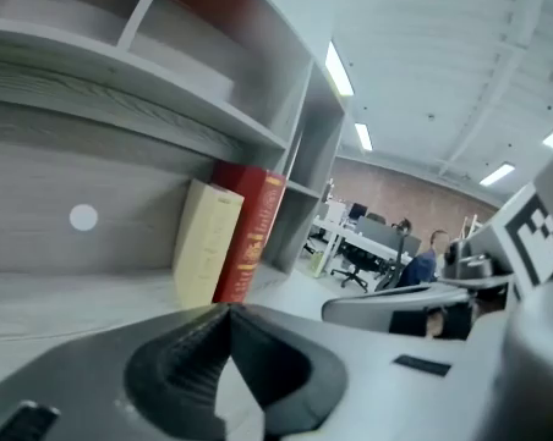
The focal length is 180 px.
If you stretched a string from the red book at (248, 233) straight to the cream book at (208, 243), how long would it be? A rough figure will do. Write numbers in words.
Sixty-nine millimetres.
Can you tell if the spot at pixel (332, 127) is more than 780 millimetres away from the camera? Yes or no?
No.
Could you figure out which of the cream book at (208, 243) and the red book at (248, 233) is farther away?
The red book.
